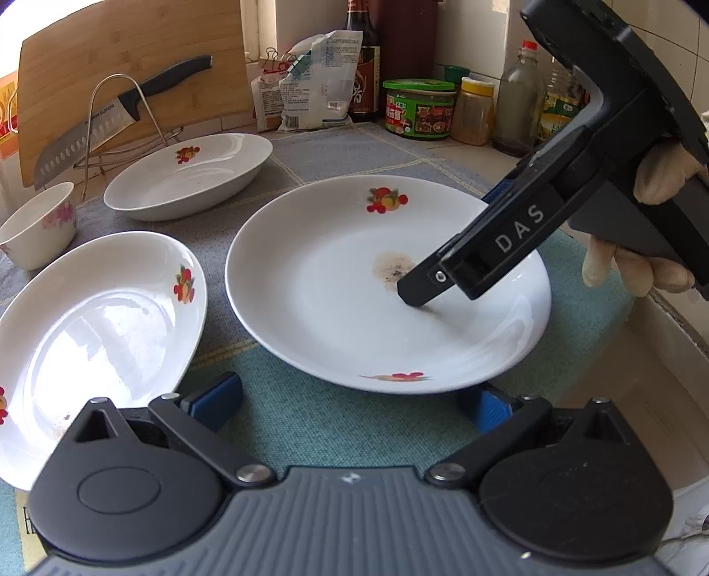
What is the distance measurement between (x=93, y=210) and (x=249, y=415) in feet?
1.133

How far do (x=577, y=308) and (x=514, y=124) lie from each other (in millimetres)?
313

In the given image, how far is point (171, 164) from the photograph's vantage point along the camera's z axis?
331 mm

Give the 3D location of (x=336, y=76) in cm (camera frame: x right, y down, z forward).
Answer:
(-2.4, -30.7, 39.3)

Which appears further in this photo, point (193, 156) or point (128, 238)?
point (193, 156)

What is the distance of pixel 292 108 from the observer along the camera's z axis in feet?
1.353

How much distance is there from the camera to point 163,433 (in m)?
0.076

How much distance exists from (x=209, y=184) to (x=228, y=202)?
0.187 feet

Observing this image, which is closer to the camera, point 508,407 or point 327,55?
point 508,407

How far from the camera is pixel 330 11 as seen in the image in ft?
1.320

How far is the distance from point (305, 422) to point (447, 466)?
0.093 metres

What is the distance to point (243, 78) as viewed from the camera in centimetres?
34.8

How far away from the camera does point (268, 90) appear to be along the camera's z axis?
1.335 feet

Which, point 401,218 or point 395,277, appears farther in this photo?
point 401,218

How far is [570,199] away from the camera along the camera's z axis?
0.091m

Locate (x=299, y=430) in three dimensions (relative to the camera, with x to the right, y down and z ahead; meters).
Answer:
(-0.024, 0.060, 0.138)

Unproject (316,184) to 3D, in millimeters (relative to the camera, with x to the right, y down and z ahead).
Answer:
(-27, -79, 229)

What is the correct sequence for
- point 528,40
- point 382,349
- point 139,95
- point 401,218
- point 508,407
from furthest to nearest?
point 528,40
point 139,95
point 401,218
point 382,349
point 508,407

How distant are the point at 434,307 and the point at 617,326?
0.153 m

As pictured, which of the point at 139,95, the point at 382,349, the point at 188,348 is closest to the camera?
the point at 188,348

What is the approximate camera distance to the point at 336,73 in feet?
1.280

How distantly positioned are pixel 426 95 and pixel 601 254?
0.341 metres

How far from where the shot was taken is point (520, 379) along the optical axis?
158mm
